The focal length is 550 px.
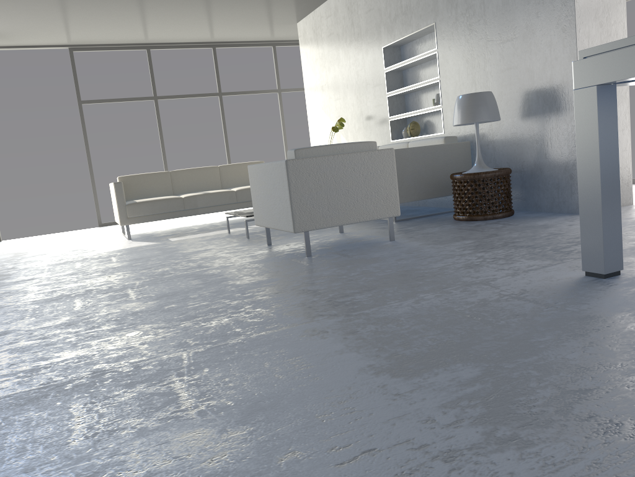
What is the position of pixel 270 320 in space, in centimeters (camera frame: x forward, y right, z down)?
(204, -17, 30)

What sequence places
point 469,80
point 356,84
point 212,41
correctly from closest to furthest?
point 469,80 → point 356,84 → point 212,41

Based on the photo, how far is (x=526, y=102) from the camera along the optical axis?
161 inches

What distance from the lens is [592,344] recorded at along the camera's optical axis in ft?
4.79

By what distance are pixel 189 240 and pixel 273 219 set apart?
1.58m

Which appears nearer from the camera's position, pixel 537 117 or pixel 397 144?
pixel 537 117

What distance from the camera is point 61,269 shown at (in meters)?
4.03

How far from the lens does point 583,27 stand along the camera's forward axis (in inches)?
143

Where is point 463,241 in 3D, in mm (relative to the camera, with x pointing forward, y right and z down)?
(3240, 860, 20)

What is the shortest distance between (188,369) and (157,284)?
1.48 meters

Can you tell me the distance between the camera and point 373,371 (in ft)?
4.76

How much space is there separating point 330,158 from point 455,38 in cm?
216

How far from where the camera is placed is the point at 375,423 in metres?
1.17

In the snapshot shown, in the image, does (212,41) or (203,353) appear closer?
(203,353)

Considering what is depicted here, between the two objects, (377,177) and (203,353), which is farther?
(377,177)

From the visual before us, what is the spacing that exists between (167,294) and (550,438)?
2.07m

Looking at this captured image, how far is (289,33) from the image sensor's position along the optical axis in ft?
26.9

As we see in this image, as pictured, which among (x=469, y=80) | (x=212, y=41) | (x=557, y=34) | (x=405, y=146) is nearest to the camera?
(x=557, y=34)

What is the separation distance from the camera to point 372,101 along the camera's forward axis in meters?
6.15

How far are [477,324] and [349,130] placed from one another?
5280mm

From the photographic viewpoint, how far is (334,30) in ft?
22.0

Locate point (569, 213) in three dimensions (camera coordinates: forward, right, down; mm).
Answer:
(3903, 1789, -178)

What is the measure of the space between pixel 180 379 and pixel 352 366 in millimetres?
486
